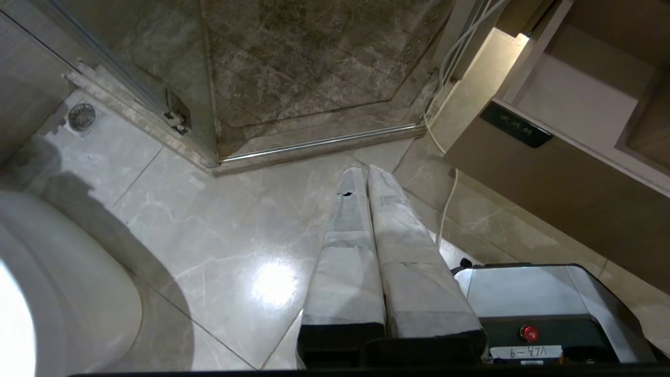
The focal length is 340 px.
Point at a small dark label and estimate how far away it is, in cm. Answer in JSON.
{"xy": [503, 119], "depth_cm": 50.7}
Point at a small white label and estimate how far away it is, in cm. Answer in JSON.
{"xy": [526, 351], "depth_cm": 61.3}
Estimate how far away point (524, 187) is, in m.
0.645
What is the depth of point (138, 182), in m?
0.951
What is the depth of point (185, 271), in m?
0.893
